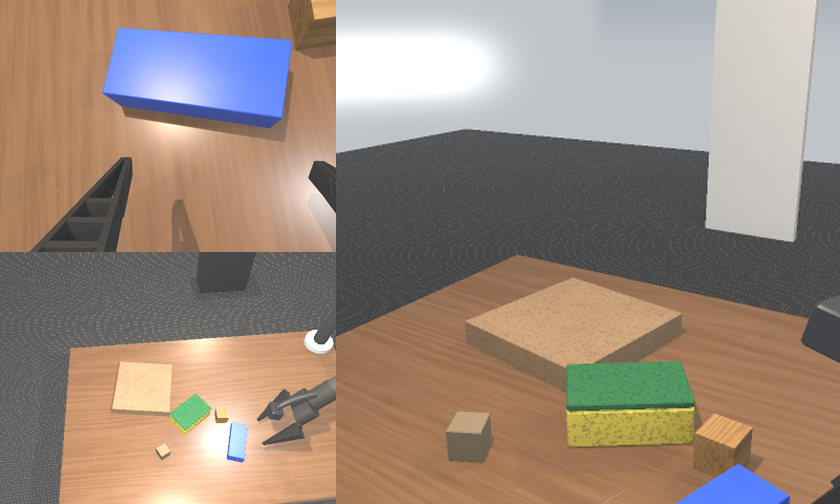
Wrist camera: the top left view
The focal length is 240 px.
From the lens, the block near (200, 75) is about 13.1 cm away.
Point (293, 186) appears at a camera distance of 13.9 cm.
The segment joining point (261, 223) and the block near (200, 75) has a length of 9.1 cm.
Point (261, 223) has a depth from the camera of 13.9 cm.
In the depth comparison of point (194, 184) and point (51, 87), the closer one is point (194, 184).
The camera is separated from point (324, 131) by 14.2 cm.
